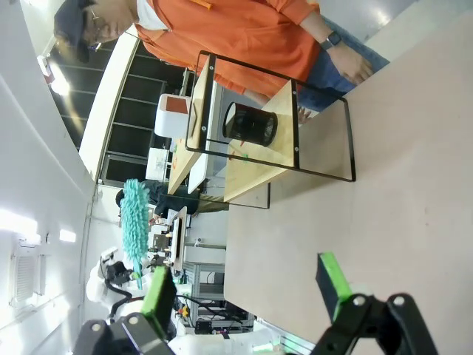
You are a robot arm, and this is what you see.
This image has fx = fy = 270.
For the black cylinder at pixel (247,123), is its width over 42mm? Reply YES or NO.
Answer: YES.
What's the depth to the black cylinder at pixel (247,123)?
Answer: Roughly 560mm from the viewpoint.
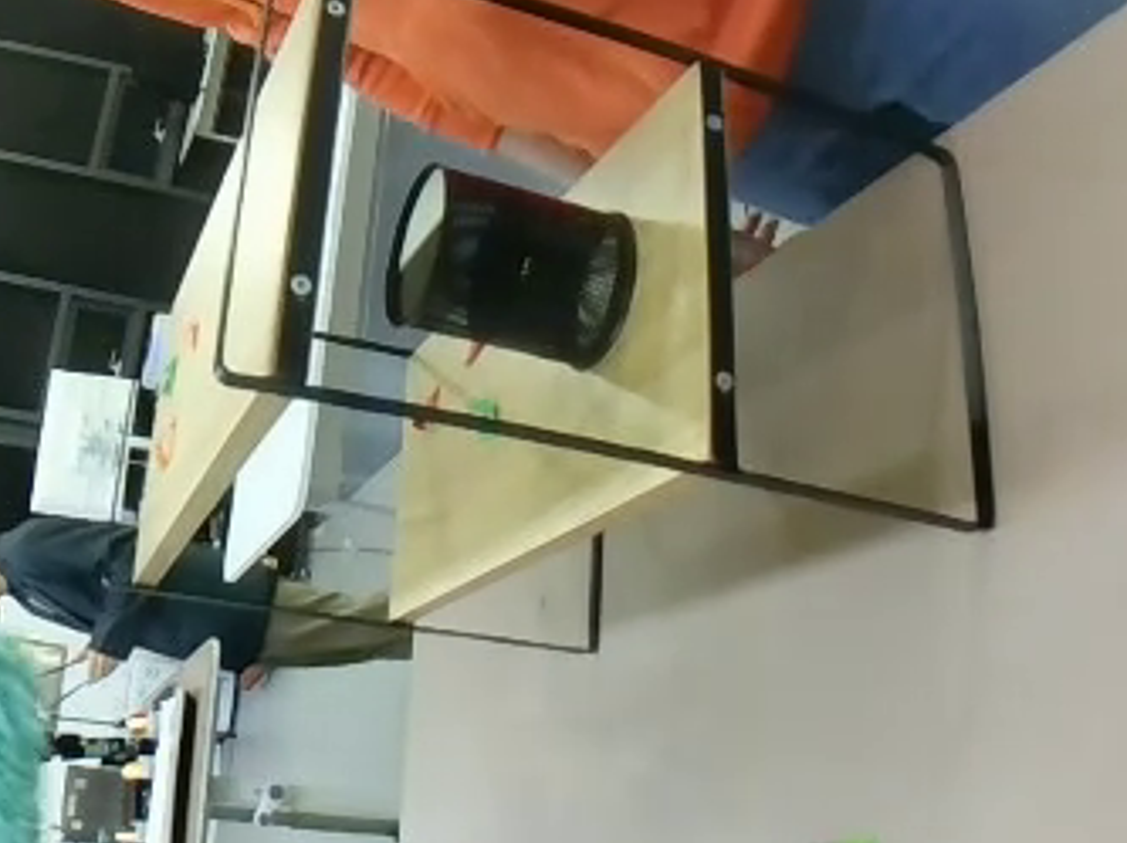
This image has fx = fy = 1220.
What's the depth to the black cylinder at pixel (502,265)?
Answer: Roughly 561mm from the viewpoint.
